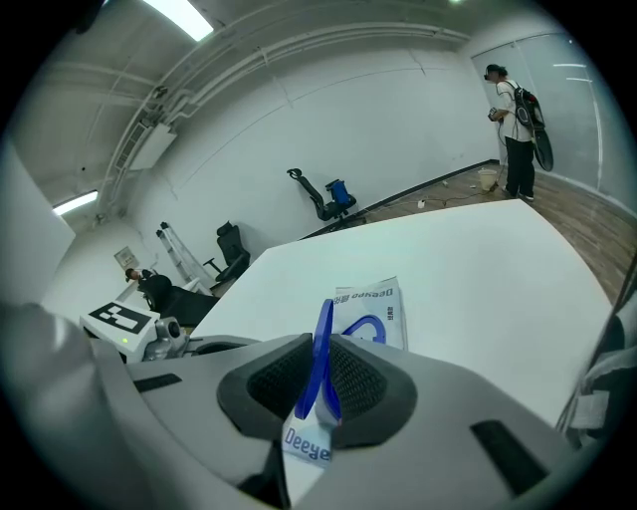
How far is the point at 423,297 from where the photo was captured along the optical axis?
186 millimetres

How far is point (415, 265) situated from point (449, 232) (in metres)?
0.11

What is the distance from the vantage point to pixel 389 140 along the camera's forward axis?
1.85 meters

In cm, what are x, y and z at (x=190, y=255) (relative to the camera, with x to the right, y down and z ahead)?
(-269.3, -8.6, 255.4)

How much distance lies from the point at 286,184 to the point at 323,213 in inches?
30.60

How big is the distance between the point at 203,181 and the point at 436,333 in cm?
307.1

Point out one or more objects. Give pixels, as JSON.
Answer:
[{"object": "glossy blue oval lid", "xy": [322, 345]}]

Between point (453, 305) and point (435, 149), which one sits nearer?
point (453, 305)

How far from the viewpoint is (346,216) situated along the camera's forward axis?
2350 mm

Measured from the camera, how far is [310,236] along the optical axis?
2.53m

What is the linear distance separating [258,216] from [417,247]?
97.57 inches

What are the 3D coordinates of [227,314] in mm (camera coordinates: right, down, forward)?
(-271, 160, 384)

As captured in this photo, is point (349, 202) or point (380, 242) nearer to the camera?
point (380, 242)

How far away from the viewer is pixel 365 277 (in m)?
0.27

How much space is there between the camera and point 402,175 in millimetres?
2111

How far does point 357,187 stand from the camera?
2.20 meters

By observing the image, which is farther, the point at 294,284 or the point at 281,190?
the point at 281,190

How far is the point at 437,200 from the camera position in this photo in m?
1.71
